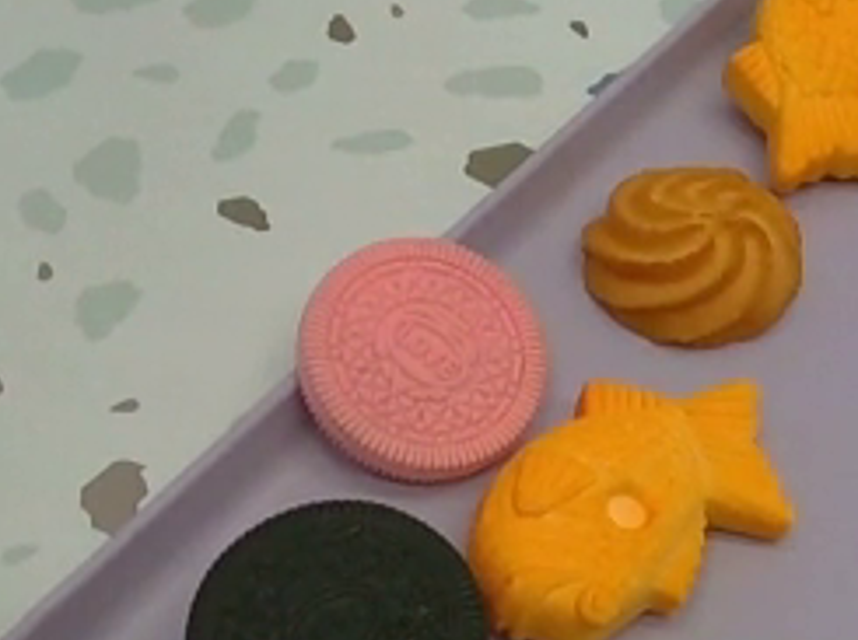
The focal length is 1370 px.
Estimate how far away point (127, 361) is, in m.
0.260
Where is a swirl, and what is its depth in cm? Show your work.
Position in the image: (695, 250)
Edges: (586, 257), (800, 257)
Span in pixels = 800 − 586 = 214 px
Actual span ≈ 3.9 cm
Depth = focal length × actual span ÷ span in pixels = 1370 × 3.9 ÷ 214 = 25.0 cm
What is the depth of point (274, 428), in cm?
23.7
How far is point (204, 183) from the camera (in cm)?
28.7
